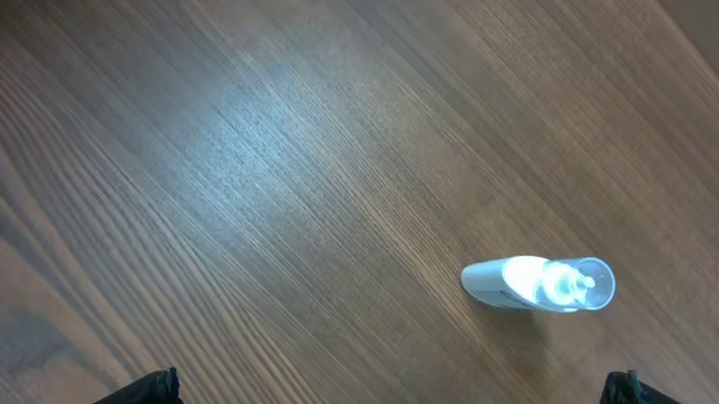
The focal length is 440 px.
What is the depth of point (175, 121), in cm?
34.6
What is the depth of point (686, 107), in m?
0.440
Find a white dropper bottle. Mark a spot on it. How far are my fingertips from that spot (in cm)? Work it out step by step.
Where the fingertips would meet: at (388, 393), depth ≈ 9.5 cm
White dropper bottle: at (524, 280), depth ≈ 28.2 cm
Ahead = object depth - fingertip depth = 28.2 - 9.5 = 18.7 cm
Right of the fingertips ≈ 8.5 cm
Down from the fingertips ≈ -0.7 cm
Distance = sqrt(ahead^2 + right^2 + down^2) = sqrt(18.7^2 + 8.5^2 + (-0.7)^2) = 20.6 cm
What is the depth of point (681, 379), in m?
0.403
